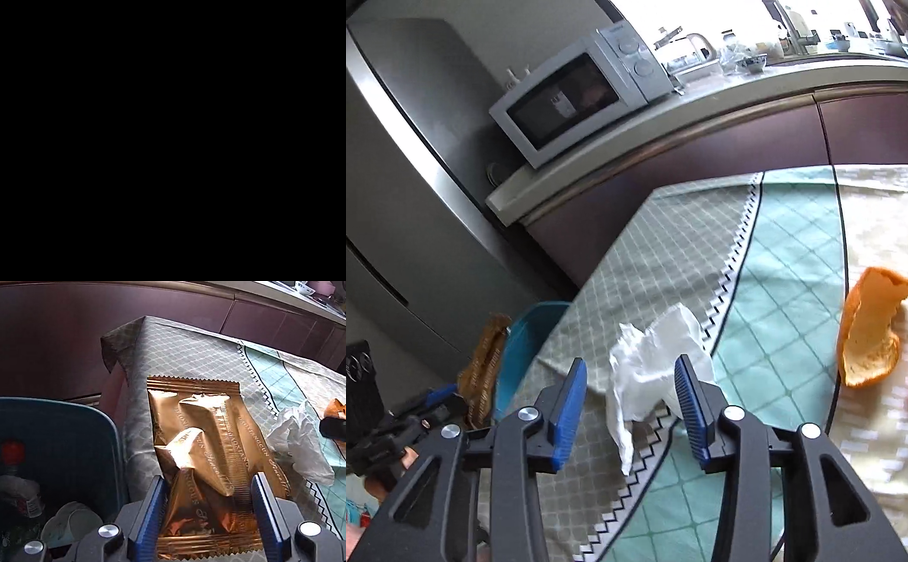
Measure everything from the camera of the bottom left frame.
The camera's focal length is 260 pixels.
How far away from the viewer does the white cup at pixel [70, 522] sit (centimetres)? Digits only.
28.2
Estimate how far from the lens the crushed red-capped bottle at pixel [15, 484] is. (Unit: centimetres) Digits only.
29.9
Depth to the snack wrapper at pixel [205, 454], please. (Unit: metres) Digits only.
0.133
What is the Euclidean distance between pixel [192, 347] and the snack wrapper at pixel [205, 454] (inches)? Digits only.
10.3
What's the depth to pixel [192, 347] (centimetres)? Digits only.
36.5
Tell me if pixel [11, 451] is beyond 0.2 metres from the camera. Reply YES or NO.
YES.
